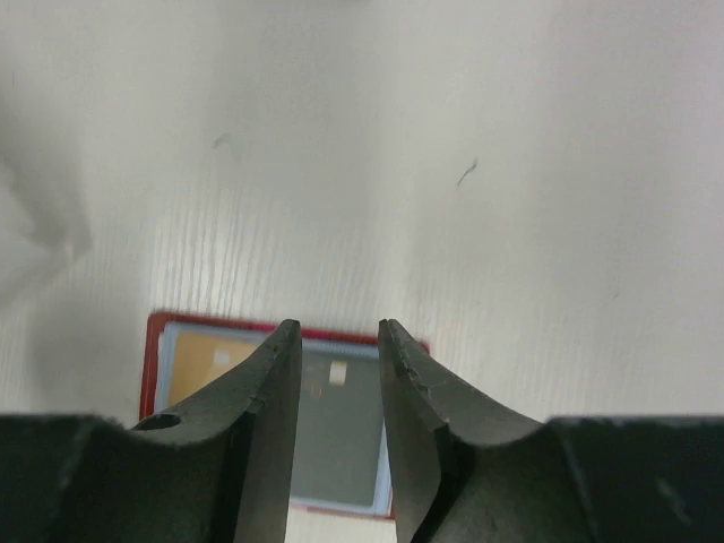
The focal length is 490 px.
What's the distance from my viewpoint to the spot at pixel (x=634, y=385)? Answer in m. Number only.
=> 0.274
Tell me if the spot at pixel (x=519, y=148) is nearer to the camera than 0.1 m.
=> Nope.
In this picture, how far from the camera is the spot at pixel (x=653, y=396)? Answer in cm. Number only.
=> 27.5
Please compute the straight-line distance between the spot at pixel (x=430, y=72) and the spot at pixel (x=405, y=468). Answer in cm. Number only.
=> 22.3
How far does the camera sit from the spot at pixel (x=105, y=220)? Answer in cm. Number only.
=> 26.8
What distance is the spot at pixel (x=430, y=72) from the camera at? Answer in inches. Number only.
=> 10.2
